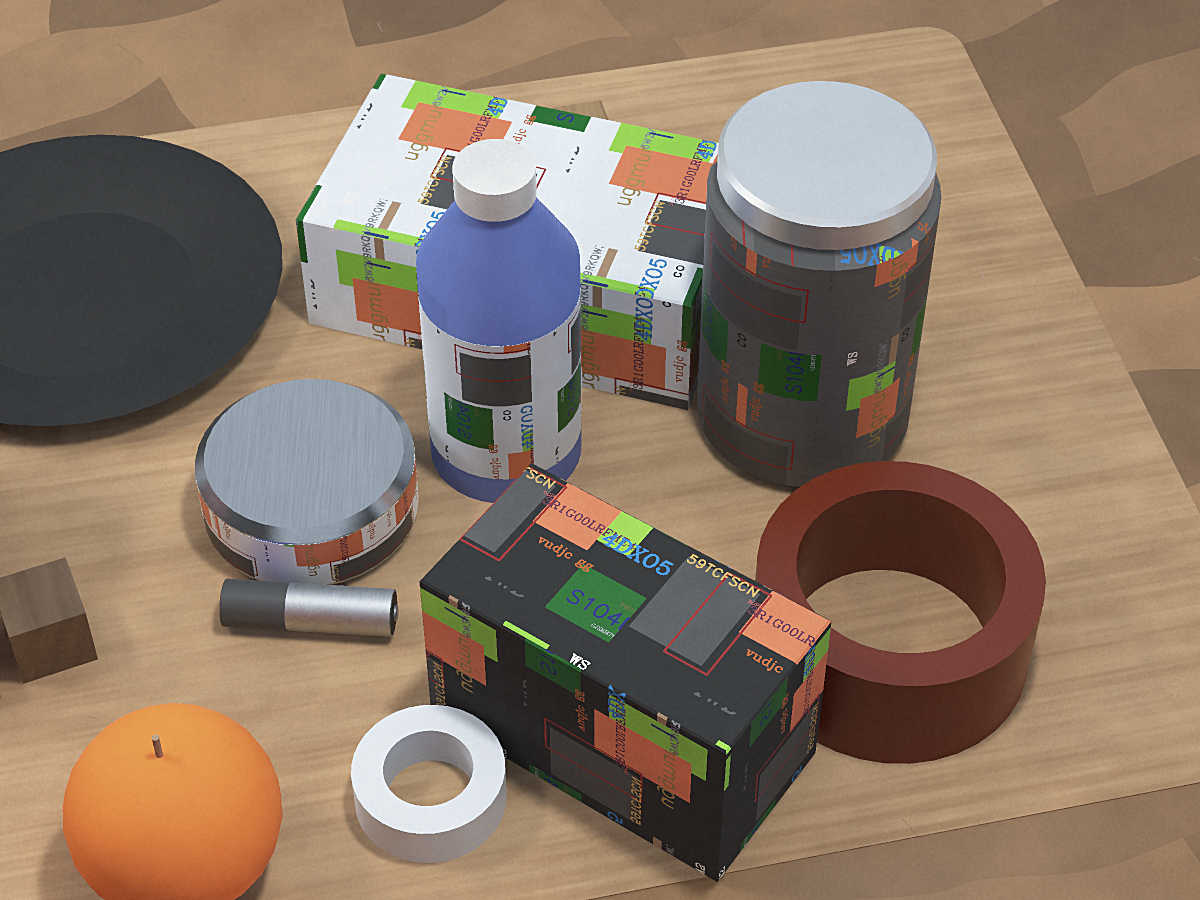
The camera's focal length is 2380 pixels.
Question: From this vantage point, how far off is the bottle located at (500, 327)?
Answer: Approximately 87.2 cm

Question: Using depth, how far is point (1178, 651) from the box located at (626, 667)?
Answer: Approximately 23.5 cm

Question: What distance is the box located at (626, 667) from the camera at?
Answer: Approximately 79.4 cm

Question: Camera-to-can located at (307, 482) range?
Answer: Approximately 90.8 cm

